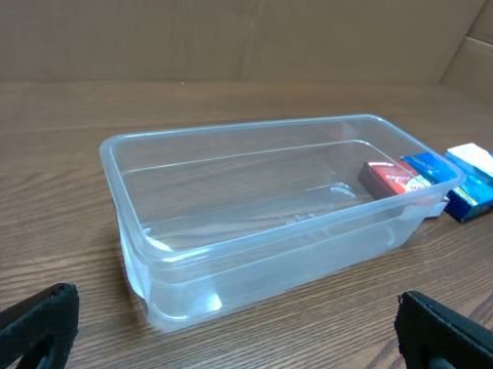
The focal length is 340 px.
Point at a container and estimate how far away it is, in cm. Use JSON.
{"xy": [250, 214], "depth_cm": 36.5}
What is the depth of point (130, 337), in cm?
23.9
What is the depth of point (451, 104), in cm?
82.1
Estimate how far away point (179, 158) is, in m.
0.303
